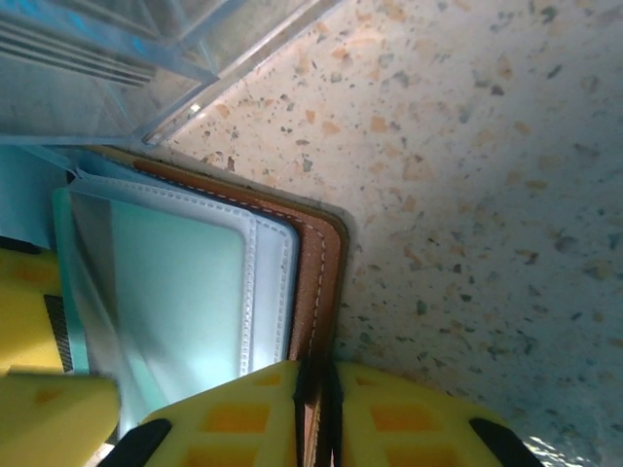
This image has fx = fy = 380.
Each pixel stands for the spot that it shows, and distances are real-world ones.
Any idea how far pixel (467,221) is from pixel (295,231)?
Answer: 34 mm
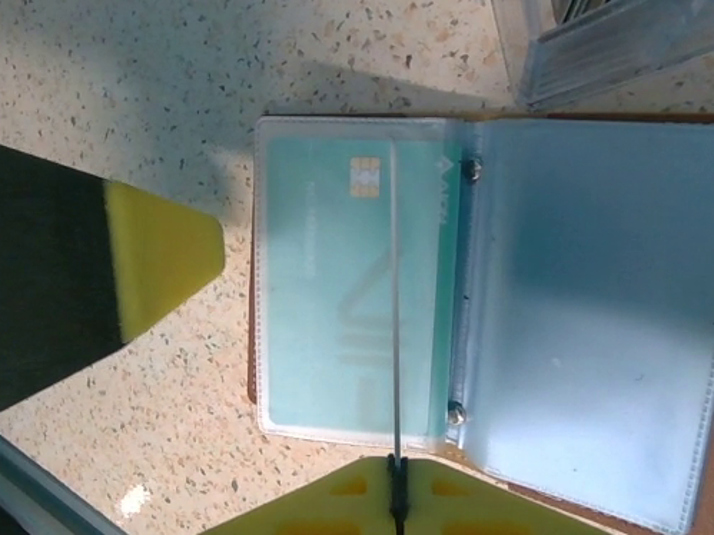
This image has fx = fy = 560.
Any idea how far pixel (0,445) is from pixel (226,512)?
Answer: 193 mm
